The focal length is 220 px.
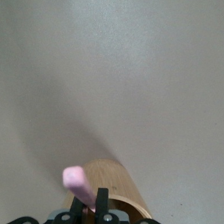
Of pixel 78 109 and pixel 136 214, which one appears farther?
pixel 78 109

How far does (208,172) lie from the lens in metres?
0.289

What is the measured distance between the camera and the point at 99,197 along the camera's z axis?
5.54 inches

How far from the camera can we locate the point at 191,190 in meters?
0.288

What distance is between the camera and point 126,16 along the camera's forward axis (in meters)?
0.277

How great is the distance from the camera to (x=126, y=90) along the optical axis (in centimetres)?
27.9

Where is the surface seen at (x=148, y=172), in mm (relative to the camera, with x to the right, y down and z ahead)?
(46, 77, 283)

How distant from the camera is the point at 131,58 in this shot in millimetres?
278

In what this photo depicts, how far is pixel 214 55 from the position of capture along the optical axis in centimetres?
28.5

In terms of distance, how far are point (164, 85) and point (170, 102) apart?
2.2 cm

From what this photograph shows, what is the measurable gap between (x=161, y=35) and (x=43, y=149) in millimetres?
204

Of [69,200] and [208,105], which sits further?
[208,105]

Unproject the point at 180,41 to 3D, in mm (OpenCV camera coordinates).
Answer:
(86, -87, 282)

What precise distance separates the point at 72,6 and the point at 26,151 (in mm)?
186

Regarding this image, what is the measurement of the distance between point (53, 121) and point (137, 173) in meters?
0.126

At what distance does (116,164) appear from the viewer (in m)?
0.267

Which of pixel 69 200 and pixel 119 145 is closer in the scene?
pixel 69 200
